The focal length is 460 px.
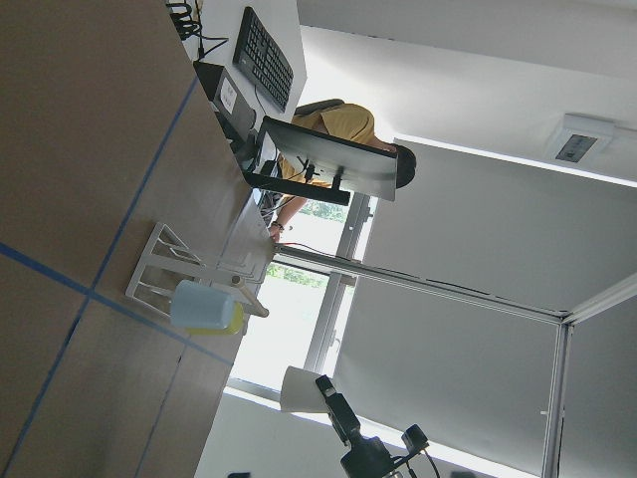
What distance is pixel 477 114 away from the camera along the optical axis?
2.552 m

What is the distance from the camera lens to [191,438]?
1.193 m

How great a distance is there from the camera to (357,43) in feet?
7.590

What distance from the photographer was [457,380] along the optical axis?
244.5 centimetres

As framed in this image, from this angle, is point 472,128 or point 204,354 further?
point 472,128

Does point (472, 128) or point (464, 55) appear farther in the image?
point (472, 128)

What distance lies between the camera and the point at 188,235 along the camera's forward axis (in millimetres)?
903

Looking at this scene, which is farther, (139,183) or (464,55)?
(464,55)

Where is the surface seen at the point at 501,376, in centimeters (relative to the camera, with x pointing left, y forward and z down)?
(-95.5, 242.7, 71.0)

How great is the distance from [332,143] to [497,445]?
78.55 inches

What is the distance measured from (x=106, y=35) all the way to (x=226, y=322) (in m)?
0.432

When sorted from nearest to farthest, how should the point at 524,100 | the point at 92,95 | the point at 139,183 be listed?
the point at 92,95, the point at 139,183, the point at 524,100

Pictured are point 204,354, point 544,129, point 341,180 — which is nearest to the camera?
point 204,354

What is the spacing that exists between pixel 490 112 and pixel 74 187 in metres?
2.376

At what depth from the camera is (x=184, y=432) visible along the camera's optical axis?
1138 mm

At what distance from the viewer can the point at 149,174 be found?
28.56 inches

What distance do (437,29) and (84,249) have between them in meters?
2.069

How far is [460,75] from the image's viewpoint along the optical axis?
231.4 centimetres

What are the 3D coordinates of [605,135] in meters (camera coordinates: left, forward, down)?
(-1.426, 2.295, -0.526)

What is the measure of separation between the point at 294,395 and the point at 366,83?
215.0 centimetres

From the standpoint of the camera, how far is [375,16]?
2.256 meters

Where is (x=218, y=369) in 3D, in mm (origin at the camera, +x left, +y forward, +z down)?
(275, 1266, 351)

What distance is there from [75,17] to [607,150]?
2690mm
